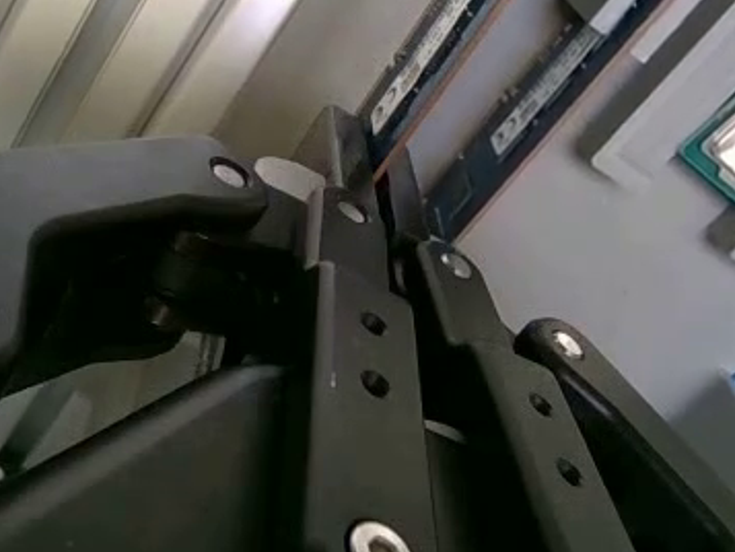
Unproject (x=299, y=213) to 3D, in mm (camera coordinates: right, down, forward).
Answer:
(-11, -10, 125)

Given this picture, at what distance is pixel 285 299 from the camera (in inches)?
4.30

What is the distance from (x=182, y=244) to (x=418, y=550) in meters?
0.05

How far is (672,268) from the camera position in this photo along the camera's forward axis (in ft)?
0.72

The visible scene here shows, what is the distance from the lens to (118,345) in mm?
103

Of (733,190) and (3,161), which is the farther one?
(733,190)

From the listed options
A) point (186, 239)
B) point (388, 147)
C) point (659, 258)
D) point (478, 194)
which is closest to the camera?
point (186, 239)

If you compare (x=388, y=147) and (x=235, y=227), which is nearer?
(x=235, y=227)

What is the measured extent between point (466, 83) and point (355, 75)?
0.03 m

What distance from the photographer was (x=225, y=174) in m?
0.11

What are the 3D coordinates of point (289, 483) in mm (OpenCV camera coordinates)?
(-7, 17, 71)

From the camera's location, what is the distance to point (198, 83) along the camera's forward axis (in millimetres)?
185

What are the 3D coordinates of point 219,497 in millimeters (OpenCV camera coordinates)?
(-13, 19, 71)

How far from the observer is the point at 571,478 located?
0.09 metres

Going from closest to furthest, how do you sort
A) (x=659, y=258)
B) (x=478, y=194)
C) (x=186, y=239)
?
1. (x=186, y=239)
2. (x=478, y=194)
3. (x=659, y=258)

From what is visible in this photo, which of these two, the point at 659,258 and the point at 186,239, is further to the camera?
the point at 659,258

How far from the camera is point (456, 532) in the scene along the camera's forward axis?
8.1 centimetres

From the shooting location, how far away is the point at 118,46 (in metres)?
0.18

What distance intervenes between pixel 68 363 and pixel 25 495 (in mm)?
38

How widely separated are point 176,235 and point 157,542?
47mm

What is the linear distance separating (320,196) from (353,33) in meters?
0.07

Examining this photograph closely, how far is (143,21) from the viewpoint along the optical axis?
17.6 centimetres

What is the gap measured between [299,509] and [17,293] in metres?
0.03
